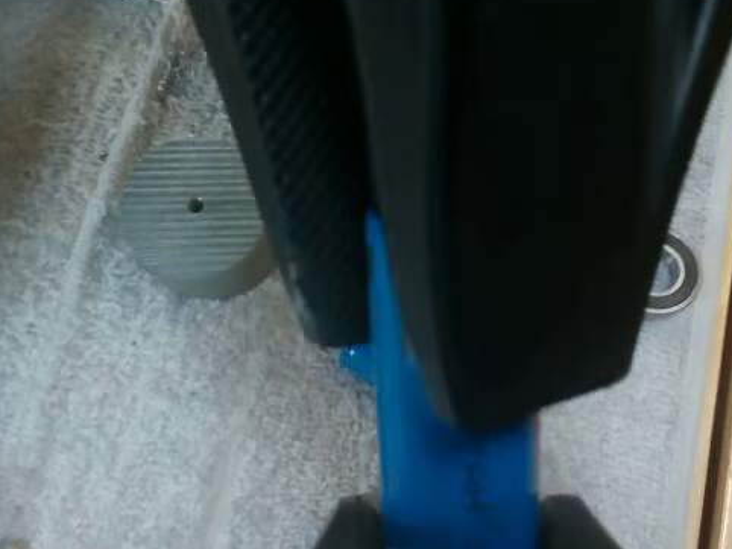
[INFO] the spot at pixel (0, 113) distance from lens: 34.9 centimeters
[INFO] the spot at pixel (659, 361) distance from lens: 31.2 centimeters
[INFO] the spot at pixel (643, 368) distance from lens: 31.1 centimeters
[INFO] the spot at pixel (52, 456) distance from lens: 31.4 centimeters
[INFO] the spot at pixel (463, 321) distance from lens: 7.4 centimeters
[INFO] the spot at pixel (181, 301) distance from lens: 32.7 centimeters
